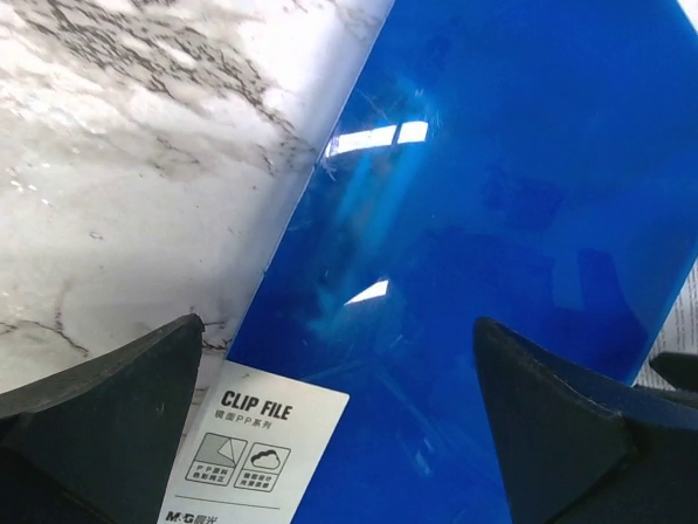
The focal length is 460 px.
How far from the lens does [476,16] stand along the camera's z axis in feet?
0.590

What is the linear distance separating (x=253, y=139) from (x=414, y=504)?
193 millimetres

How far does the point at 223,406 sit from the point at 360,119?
11.4 centimetres

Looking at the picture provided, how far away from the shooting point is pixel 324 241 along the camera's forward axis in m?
0.176

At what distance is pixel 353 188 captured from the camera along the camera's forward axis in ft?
0.579

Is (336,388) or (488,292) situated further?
(488,292)

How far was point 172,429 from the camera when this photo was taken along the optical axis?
0.408 ft

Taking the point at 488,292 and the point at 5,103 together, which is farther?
the point at 488,292

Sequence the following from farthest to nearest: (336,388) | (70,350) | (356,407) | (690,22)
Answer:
(690,22) > (356,407) > (336,388) > (70,350)

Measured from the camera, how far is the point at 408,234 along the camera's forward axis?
192mm

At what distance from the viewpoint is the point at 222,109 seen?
15.4 centimetres

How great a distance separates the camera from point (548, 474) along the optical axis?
3.58 inches

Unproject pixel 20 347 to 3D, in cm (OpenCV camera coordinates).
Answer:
(-10.5, 2.7, 14.6)

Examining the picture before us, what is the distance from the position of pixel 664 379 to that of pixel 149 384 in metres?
0.309

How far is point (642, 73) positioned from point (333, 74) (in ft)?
0.531

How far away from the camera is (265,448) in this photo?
0.167 metres

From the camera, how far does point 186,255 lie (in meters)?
0.160

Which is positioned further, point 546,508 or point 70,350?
point 70,350

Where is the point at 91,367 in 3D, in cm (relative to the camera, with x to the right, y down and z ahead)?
(-5.6, 2.3, 9.9)

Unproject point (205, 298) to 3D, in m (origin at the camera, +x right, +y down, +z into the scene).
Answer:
(-0.052, 0.013, 0.166)

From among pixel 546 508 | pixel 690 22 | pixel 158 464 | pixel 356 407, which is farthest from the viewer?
pixel 690 22

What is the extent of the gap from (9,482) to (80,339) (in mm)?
95

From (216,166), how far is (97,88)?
0.041m
